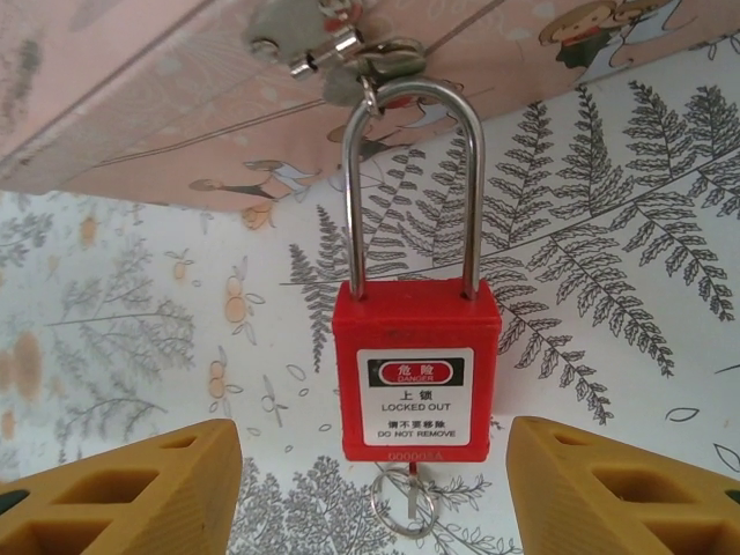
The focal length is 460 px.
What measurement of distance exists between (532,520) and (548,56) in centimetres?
9.5

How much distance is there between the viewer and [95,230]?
0.259 m

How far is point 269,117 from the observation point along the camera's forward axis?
108 millimetres

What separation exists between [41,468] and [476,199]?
1.118ft

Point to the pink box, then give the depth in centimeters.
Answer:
(139, 104), 9.5 centimeters

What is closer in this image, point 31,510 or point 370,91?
point 31,510

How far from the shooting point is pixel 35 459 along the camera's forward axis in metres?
0.300

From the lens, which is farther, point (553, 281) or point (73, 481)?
point (553, 281)

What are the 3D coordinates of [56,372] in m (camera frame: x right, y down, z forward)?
(-0.199, 0.061, 0.285)

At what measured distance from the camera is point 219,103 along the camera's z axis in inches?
3.87

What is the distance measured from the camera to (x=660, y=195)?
111mm

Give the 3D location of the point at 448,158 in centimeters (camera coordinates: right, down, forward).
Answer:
(2.4, -3.7, 14.2)

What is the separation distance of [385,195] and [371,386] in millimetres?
70

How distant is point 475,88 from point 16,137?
11.5 centimetres

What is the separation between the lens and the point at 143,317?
0.760 feet

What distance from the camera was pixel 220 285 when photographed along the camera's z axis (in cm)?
20.0

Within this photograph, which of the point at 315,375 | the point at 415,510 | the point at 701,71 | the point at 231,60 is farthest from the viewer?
the point at 315,375

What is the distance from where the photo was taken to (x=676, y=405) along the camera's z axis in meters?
0.109
